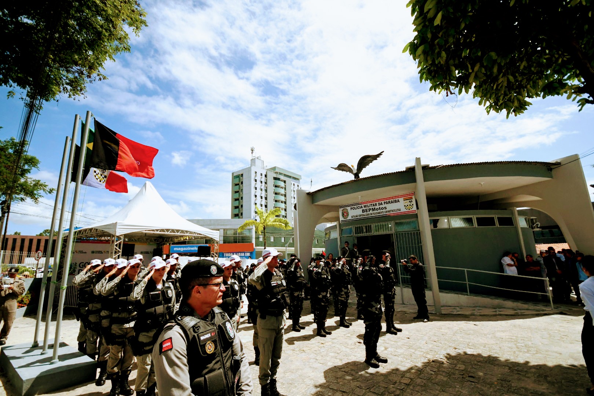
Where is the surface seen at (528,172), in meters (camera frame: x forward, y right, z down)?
(10.59, 9.16, -1.01)

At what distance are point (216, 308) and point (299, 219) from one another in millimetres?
11607

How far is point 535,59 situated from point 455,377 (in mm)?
5792

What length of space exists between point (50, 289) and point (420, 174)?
1134 cm

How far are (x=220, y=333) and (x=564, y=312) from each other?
1128 cm

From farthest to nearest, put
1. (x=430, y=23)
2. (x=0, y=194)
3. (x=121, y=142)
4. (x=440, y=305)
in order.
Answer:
(x=0, y=194), (x=440, y=305), (x=121, y=142), (x=430, y=23)

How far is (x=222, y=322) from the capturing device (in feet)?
6.62

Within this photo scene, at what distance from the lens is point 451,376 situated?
453 cm

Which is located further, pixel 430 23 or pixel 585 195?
pixel 585 195

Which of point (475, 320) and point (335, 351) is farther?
point (475, 320)

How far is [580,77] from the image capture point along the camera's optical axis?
516 centimetres

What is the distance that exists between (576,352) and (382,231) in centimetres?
845

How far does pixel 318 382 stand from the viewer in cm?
447

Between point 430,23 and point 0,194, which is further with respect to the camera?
point 0,194

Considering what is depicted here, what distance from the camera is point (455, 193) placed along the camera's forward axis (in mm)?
13273

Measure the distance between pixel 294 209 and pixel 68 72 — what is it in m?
11.1

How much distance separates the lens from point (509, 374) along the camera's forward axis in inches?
177

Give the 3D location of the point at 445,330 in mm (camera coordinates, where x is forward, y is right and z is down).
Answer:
(7301, 4048, 3608)

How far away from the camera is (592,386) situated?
3.88 m

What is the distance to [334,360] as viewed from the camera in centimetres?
545

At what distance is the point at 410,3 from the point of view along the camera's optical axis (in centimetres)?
392

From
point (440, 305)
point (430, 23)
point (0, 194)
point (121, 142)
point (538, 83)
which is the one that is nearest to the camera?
point (430, 23)

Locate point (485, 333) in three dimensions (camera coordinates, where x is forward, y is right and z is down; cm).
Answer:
(676, 477, 343)
